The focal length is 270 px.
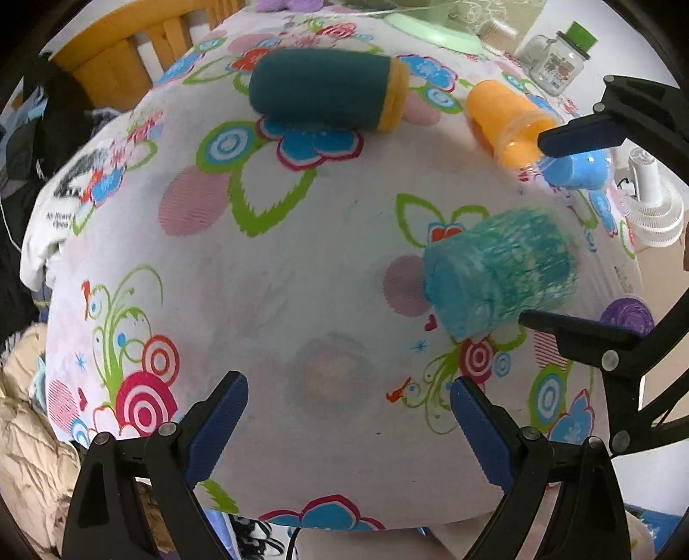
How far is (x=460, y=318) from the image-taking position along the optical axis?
4.75 inches

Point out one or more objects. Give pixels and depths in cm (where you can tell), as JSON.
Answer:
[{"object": "purple cup", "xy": [627, 312]}, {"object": "blue cup", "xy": [577, 170]}, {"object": "orange cup", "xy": [508, 123], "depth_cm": 14.1}, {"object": "glass jar", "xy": [556, 65]}, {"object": "flowered tablecloth", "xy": [267, 276], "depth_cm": 14.8}]

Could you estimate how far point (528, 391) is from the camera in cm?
15.3

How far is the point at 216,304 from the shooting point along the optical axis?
5.56 inches

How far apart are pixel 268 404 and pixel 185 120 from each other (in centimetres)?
24.2

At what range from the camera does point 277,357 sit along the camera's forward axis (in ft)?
0.460

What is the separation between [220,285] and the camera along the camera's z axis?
0.143 m

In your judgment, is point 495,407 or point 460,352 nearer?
point 495,407

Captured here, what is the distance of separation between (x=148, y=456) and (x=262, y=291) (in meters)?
0.109

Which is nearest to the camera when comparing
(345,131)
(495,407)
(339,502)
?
(495,407)

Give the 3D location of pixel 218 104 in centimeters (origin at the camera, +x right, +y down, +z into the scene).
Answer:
(-11.6, -17.6, 16.9)

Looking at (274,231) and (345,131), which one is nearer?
(274,231)

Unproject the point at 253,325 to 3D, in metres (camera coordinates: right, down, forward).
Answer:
(-0.052, 0.014, 0.142)

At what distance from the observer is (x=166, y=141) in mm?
157

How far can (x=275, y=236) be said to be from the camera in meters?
0.153

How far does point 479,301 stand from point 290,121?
185 millimetres

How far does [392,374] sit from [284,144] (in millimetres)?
173

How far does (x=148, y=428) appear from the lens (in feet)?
0.393
